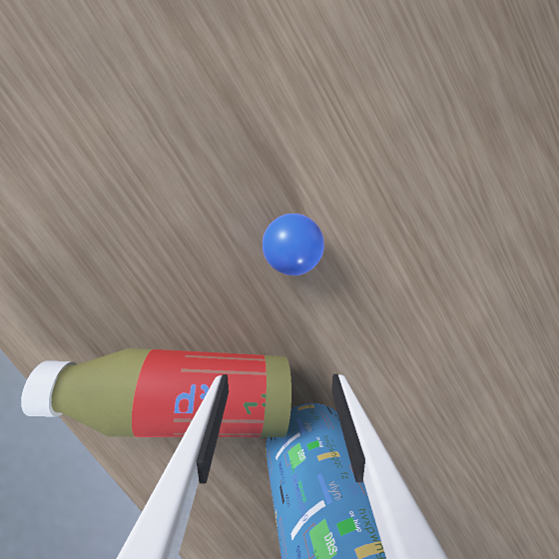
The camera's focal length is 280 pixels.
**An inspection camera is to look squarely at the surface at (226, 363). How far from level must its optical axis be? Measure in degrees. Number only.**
21

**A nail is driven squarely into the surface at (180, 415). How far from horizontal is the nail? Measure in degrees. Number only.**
88

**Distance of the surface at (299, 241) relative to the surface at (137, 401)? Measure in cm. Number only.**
12.4

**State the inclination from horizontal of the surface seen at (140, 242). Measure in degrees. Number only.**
0

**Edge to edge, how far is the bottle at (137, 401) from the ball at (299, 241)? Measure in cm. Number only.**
5.5

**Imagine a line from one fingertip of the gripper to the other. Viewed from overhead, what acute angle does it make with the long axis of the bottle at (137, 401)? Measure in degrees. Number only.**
7

